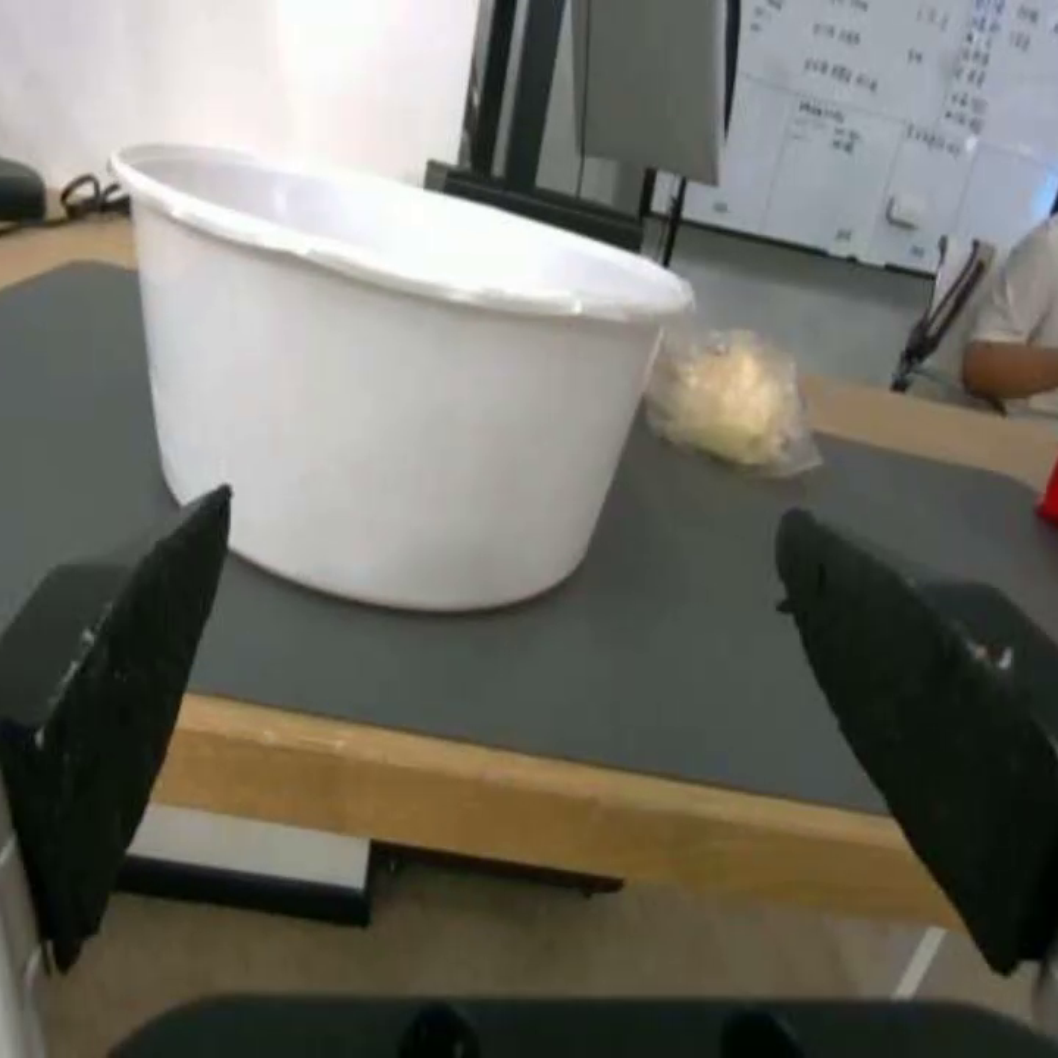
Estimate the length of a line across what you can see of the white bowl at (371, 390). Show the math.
True span: about 17.6 cm
Edge pixels: (144, 328), (619, 458)
Apparent span = sqrt((619 - 144)^2 + (458 - 328)^2) = 492 px
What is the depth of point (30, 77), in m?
0.742
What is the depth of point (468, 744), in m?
0.215
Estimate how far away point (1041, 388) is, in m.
1.717
